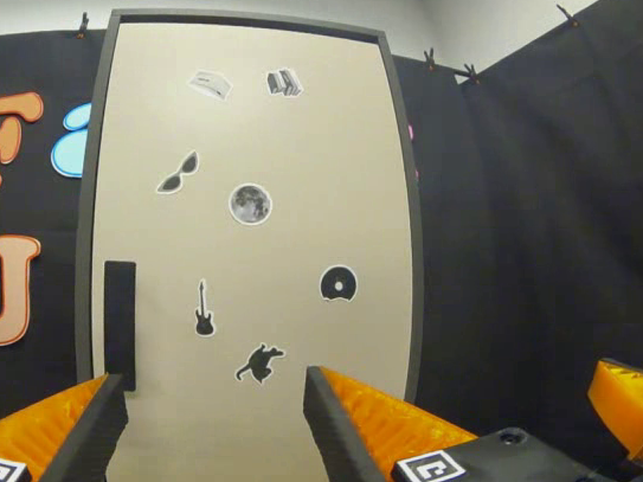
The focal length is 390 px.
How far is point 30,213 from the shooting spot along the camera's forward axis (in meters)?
0.648

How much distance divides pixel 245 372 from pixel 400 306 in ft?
0.593

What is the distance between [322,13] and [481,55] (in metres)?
0.881

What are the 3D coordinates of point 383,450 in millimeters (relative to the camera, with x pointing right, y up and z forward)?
(23, -69, 95)

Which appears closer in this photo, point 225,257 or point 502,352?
point 225,257

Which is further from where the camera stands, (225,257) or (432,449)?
(225,257)

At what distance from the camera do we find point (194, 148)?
0.354 m

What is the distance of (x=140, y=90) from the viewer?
1.128 feet

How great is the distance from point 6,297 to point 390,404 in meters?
0.849

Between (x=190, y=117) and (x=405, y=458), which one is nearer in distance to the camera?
(x=405, y=458)

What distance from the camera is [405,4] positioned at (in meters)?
1.786

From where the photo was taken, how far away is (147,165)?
1.111ft

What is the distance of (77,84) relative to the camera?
73.4 cm

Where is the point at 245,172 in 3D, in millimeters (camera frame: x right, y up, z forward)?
(-75, 78, 368)

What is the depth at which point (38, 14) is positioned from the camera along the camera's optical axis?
105.1cm

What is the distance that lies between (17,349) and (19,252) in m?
0.259

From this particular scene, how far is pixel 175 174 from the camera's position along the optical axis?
1.135 feet

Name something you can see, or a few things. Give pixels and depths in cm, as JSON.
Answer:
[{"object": "tall beige cabinet door", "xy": [250, 270], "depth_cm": 36.0}]
